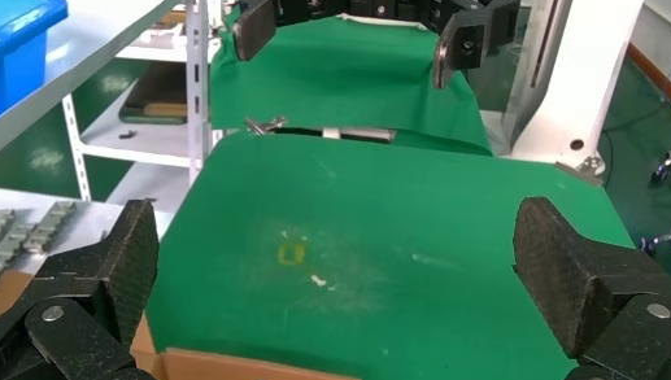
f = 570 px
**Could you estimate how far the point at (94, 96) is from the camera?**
2.52 m

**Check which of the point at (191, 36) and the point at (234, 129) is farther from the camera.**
the point at (234, 129)

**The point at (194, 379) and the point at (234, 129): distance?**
0.96 m

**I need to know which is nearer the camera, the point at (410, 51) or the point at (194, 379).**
the point at (194, 379)

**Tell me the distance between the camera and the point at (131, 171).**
1.82 m

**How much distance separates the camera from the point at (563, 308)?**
0.14 m

